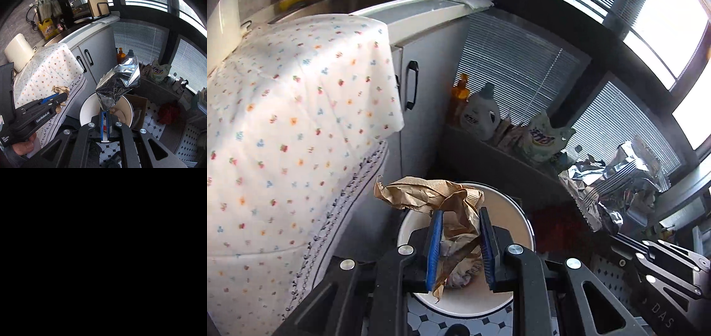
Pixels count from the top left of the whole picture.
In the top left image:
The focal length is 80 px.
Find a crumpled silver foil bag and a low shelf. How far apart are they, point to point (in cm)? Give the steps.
Crumpled silver foil bag: at (119, 82), depth ~ 9.6 cm
Low shelf: at (155, 90), depth ~ 73.2 cm
Difference across the image ~ 54.7 cm
Depth difference = 73.2 - 9.6 = 63.6 cm
Total distance = sqrt(difference across the image**2 + depth difference**2) = sqrt(54.7**2 + 63.6**2) = 83.9 cm
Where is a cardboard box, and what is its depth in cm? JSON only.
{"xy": [139, 111], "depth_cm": 64.6}
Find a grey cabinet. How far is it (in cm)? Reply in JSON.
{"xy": [93, 51], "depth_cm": 44.5}
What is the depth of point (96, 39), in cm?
41.2
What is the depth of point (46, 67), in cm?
24.0
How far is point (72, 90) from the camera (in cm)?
42.0
